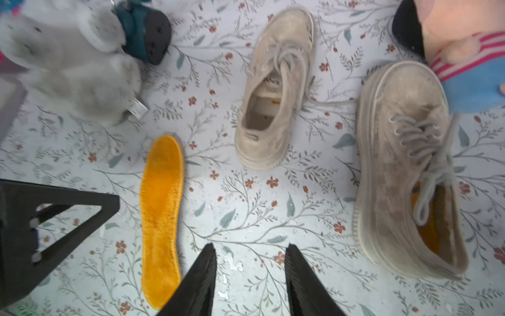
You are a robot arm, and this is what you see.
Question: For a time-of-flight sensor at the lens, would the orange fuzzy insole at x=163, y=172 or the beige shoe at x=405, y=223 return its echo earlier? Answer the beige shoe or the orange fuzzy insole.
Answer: the beige shoe

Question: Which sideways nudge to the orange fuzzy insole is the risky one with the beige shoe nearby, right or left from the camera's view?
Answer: right

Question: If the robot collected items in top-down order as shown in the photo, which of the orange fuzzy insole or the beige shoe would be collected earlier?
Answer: the orange fuzzy insole

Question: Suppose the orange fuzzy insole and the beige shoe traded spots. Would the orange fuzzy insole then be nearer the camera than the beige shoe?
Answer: yes

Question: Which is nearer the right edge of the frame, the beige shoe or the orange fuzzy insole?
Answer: the beige shoe

